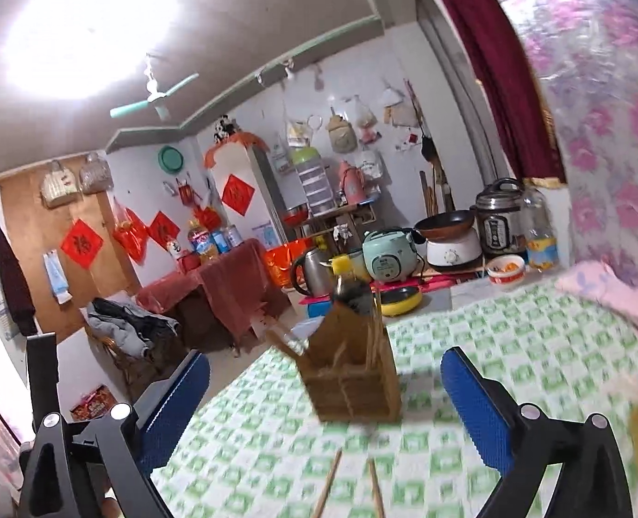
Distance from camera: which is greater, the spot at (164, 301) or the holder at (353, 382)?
The spot at (164, 301) is the more distant one.
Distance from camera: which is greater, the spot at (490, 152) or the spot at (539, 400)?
The spot at (490, 152) is the more distant one.
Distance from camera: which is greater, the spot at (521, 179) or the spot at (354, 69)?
The spot at (354, 69) is the more distant one.
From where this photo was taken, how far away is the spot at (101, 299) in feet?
Around 5.5 feet.
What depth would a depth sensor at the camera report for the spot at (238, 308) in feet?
That's 6.8 feet.
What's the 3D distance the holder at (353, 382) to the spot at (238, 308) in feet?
Roughly 5.9 feet.
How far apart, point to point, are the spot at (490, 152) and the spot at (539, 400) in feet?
Estimated: 7.3 feet.
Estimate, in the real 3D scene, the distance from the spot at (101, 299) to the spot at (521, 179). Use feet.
I'd say 8.7 feet.
